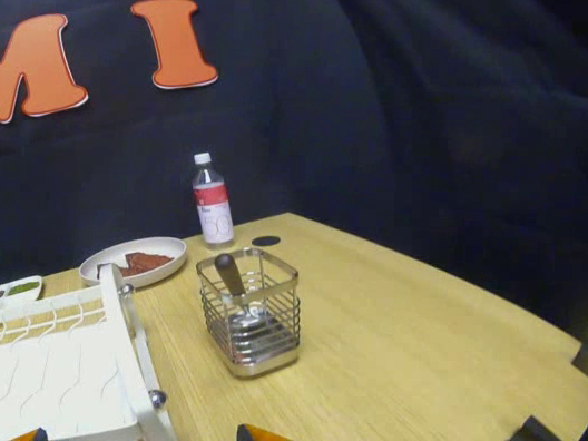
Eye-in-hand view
(1) farther from camera: the bottle @ (x=212, y=201) or pixel (x=185, y=373)?
Solution: Probably the bottle @ (x=212, y=201).
(2) What's the difference between how far the small dish @ (x=3, y=294) is and how far pixel (x=205, y=379) is from the camera?
Solution: The small dish @ (x=3, y=294) is farther by 197 mm.
(3) Estimate the distance that separates the small dish @ (x=3, y=294) and the bottle @ (x=212, y=201).
Solution: My estimate is 443 mm.
(4) Based on this photo, what's the distance between pixel (x=95, y=158) and pixel (x=175, y=309)?
Solution: 446 mm
(5) Pixel (x=98, y=81) to pixel (x=185, y=373), how far?
Solution: I get 691 mm.
(6) Can you tell how far pixel (x=175, y=309) is from the camera?
Solution: Roughly 451 mm from the viewpoint.
(7) What distance is pixel (x=98, y=81) from the camera at?
Solution: It's 654 mm away.
(8) Measure the straight-line distance from pixel (x=211, y=130) to pixel (x=348, y=96).
Solution: Roughly 396 mm.
